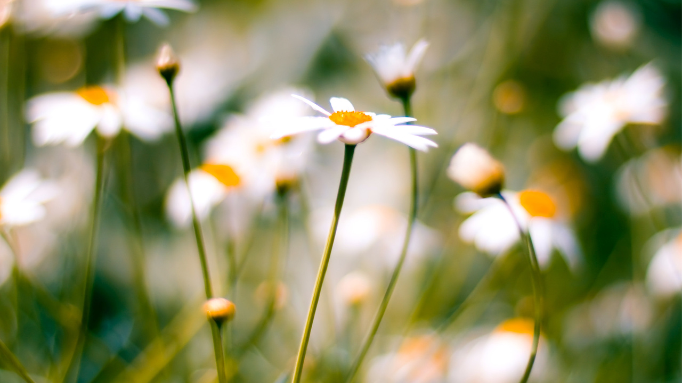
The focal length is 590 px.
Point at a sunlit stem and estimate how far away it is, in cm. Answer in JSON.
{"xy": [399, 264], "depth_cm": 16.1}
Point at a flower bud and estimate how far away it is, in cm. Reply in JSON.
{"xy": [477, 170], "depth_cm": 15.8}
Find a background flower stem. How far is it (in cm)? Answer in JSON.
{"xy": [199, 236], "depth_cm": 15.4}
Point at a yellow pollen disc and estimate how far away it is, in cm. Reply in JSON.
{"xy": [349, 118], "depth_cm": 15.5}
